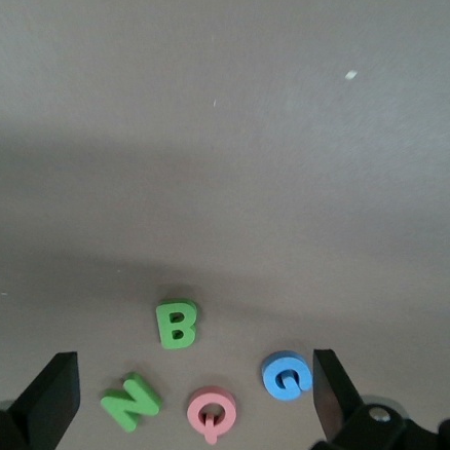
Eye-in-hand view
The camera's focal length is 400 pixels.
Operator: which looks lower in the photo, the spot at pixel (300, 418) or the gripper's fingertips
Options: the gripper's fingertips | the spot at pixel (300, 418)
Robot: the spot at pixel (300, 418)
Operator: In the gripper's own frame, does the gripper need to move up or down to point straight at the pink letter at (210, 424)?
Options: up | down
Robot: down
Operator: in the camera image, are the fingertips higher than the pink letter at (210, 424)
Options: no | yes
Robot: yes
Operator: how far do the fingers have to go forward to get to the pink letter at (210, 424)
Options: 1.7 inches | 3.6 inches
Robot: 3.6 inches
